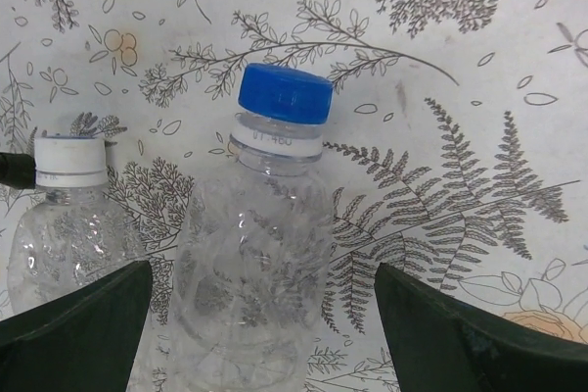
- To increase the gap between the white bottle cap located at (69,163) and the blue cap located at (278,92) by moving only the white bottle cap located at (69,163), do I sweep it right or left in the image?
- left
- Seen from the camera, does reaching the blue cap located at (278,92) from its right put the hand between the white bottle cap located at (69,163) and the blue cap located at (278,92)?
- no
